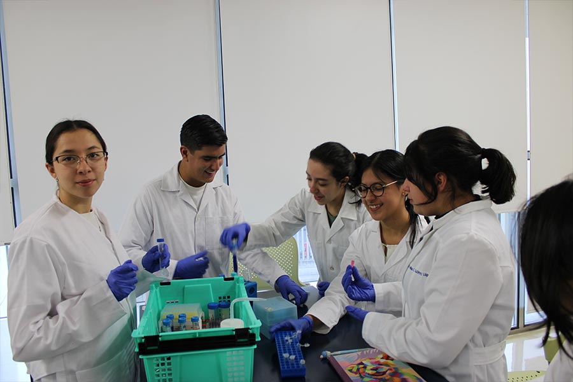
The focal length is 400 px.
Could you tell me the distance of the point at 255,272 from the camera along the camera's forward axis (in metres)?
2.22

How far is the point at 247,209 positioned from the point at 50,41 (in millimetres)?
1714

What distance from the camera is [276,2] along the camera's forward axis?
296cm

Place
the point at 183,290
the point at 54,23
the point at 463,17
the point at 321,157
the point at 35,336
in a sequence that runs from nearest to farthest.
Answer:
the point at 35,336 → the point at 183,290 → the point at 321,157 → the point at 54,23 → the point at 463,17

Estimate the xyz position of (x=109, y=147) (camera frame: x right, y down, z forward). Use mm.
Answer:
(-1207, -297, 2740)

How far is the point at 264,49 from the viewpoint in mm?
2971

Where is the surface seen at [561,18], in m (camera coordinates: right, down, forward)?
(2.45, -1.53, 3.58)

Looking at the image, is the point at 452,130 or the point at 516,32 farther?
the point at 516,32

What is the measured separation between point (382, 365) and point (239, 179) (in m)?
1.97

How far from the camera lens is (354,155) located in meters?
2.21

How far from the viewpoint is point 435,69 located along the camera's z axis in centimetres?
334

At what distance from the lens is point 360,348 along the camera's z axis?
139cm

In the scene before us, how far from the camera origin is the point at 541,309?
2.87 ft

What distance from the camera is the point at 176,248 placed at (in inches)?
85.4

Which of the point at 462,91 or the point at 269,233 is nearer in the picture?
the point at 269,233

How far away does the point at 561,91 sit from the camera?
11.9ft

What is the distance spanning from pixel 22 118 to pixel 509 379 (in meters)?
3.09

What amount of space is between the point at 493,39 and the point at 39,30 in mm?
3464

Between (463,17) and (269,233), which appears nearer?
(269,233)

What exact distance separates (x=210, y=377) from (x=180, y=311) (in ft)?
0.81

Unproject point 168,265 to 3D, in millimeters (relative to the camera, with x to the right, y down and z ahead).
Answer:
(-526, 330, 1792)

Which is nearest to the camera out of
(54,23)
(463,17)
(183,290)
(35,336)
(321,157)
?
(35,336)

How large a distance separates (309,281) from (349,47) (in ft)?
6.17
